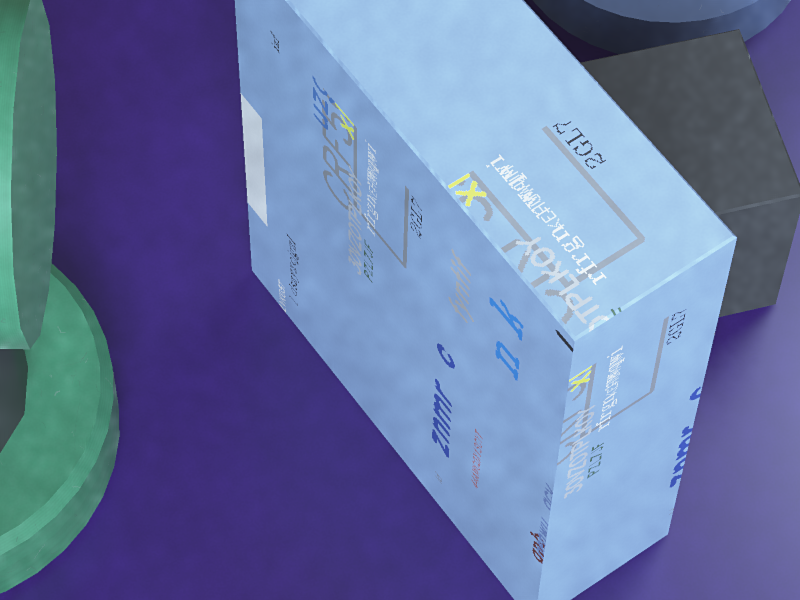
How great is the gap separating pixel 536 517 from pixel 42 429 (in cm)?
17.0

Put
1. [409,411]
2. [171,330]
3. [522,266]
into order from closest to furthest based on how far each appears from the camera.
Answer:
[522,266] → [409,411] → [171,330]

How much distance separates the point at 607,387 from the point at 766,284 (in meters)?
0.187

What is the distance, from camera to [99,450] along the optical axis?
91.1 cm

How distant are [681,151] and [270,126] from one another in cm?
14.1

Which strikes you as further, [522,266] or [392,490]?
[392,490]

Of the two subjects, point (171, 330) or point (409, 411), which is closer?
point (409, 411)

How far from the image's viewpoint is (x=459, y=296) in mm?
807

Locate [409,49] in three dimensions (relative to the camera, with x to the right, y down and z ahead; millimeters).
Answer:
(3, -71, 792)

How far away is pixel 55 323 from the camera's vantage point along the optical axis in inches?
36.61

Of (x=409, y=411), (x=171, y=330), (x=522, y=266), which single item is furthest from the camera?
(x=171, y=330)

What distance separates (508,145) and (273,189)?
150 mm

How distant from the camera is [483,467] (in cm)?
87.3

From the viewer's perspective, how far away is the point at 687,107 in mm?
929

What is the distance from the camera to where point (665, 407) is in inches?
32.82

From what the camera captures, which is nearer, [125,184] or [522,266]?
[522,266]

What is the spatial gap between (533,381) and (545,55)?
9.3 cm

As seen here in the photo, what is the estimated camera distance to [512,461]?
84.6 cm

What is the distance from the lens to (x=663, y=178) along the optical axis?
77.2 centimetres

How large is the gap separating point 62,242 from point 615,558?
22.9 centimetres

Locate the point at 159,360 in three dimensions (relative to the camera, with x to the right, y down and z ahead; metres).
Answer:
(-0.083, 0.021, 0.963)

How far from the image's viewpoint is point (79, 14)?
1035 millimetres

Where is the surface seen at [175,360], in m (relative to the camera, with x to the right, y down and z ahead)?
(-0.078, 0.021, 0.963)
